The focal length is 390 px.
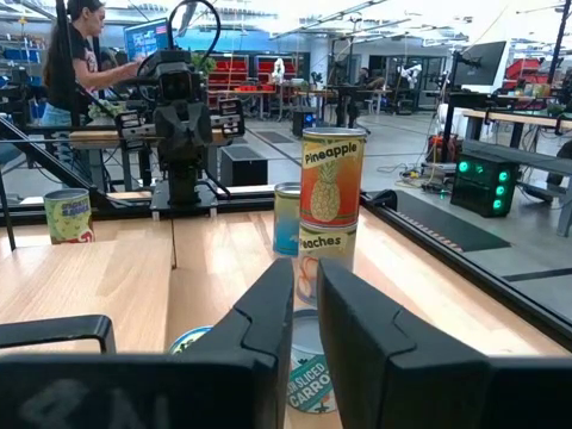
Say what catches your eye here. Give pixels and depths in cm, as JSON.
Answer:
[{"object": "carrot can", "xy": [305, 370], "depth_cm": 28.3}]

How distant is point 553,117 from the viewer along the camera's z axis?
2509mm

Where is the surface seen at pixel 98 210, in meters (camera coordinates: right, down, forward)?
(-0.358, -0.008, 0.718)

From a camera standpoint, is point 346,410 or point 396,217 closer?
point 346,410

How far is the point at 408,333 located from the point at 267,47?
508.5 cm

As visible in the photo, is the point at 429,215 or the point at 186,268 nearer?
the point at 186,268

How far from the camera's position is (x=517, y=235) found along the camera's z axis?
110.16 inches

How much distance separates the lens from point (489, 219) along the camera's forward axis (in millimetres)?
3071

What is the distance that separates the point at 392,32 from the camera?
15.141ft

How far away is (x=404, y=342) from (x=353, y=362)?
0.66 inches

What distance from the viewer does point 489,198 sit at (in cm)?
311.0

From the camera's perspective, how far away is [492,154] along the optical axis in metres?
3.138

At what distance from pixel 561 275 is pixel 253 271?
2.379 metres

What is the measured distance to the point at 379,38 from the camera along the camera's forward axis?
470.6 cm

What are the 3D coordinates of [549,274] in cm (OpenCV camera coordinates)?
(152.2, 34.7, 225.9)

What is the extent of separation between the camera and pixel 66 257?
17.99 inches

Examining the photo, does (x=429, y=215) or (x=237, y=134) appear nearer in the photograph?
(x=237, y=134)

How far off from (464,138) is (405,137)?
1574mm
